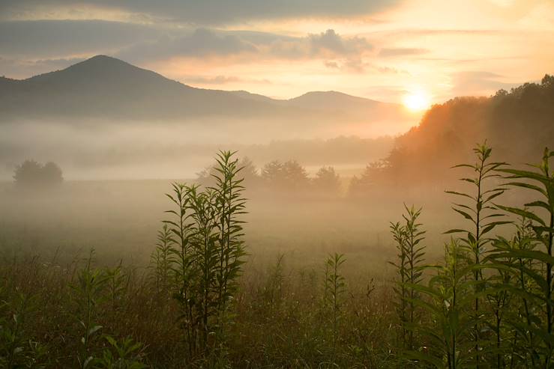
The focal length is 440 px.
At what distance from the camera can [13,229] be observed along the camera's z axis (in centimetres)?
4309

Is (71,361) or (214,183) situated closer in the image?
(71,361)

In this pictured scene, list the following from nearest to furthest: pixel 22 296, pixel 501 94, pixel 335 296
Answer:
1. pixel 22 296
2. pixel 335 296
3. pixel 501 94

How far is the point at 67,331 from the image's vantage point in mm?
6086

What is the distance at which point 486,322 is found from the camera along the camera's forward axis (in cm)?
314

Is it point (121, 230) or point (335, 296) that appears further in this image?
point (121, 230)

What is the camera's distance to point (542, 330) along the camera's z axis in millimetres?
2076

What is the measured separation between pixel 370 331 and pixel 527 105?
40.6 meters

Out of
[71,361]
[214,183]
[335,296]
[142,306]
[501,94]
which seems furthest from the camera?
[214,183]

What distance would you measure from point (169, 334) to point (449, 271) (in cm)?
477

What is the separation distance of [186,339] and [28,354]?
6.28ft

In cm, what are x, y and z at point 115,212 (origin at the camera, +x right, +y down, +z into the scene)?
(-2506, 429, 6769)

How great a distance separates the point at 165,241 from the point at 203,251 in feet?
8.54

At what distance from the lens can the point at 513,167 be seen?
130 ft

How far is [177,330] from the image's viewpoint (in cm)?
634

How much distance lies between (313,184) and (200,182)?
64.2 ft

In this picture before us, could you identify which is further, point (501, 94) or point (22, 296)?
point (501, 94)

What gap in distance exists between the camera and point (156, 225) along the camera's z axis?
50031mm

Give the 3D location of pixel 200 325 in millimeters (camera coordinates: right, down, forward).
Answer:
(-992, 1829, 5676)

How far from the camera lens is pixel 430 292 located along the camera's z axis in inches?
84.8

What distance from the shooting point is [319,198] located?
73875 millimetres

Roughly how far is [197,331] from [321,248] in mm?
26379

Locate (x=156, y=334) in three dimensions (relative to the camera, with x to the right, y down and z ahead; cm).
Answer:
(-171, 213, 621)
